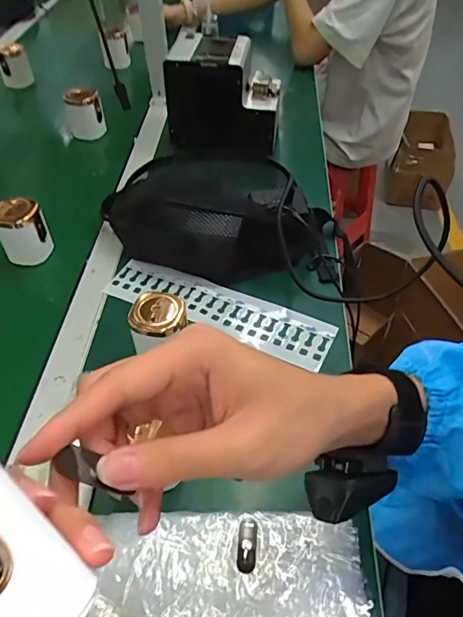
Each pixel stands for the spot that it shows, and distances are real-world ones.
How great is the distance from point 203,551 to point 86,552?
24.7cm

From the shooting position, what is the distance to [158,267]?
0.65m

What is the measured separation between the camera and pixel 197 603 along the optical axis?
1.160 feet

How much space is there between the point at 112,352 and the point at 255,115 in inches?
18.91

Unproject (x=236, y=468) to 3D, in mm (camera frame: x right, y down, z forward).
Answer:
(2, 74, 221)

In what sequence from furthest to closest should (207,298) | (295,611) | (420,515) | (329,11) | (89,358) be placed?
(329,11), (207,298), (89,358), (420,515), (295,611)

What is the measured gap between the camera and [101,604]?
352mm

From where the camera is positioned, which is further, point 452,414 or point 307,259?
point 307,259

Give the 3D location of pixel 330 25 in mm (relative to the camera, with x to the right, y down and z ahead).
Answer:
(221, -628, 1079)

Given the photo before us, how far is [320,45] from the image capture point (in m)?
1.16

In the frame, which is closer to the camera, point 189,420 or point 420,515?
point 189,420

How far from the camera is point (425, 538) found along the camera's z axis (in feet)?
1.39

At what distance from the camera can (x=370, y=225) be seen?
1905mm

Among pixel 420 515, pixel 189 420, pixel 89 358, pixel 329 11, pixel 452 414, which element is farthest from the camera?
pixel 329 11

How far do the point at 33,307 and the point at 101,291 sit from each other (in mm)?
187

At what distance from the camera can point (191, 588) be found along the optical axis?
1.185 feet

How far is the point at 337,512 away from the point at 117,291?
424 millimetres

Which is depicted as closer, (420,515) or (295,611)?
(295,611)

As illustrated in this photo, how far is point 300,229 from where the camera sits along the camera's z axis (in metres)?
0.59

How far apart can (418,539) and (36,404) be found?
0.39 meters

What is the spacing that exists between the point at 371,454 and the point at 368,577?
0.494 feet

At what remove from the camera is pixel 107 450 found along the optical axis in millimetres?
222

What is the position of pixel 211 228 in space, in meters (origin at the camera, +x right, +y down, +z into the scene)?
(-0.025, -0.100, 0.612)
